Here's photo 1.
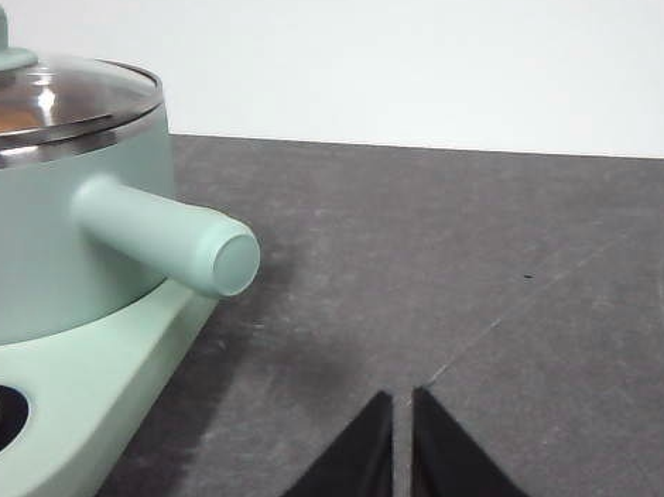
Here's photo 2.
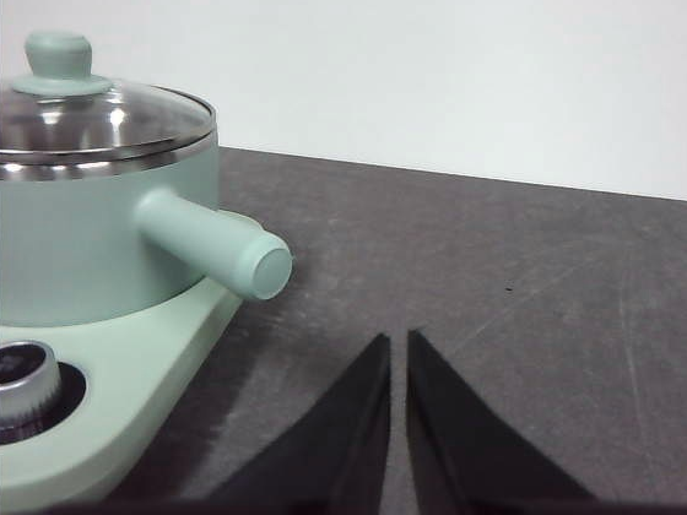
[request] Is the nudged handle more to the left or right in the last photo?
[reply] left
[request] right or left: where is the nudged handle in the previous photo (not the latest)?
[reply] left
